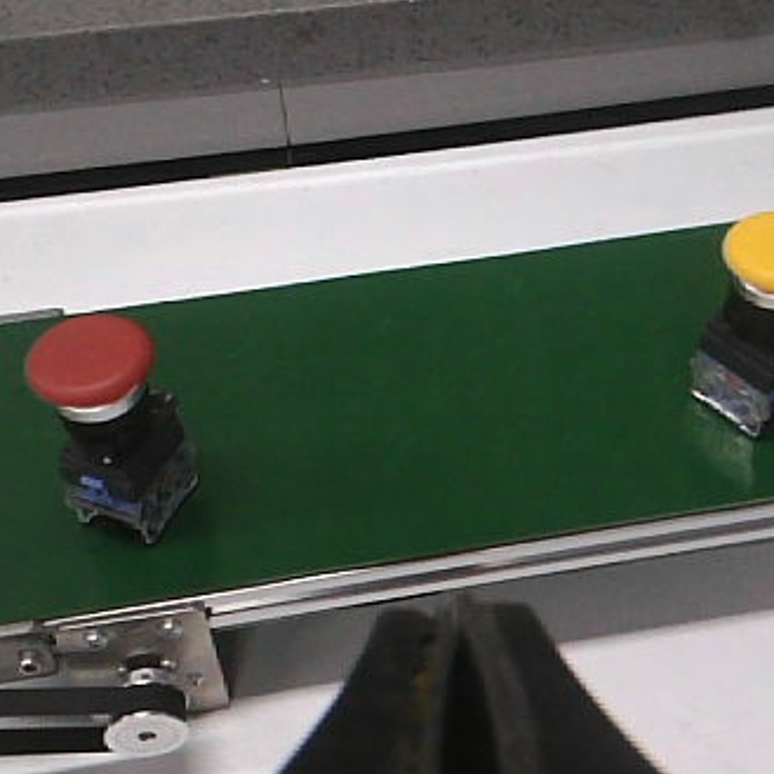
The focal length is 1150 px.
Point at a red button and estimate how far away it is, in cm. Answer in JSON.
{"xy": [95, 358], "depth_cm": 35.4}
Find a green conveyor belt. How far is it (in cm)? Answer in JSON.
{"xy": [490, 401], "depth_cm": 43.7}
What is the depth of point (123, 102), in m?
0.611
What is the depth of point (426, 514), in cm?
40.3
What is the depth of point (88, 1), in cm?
59.2
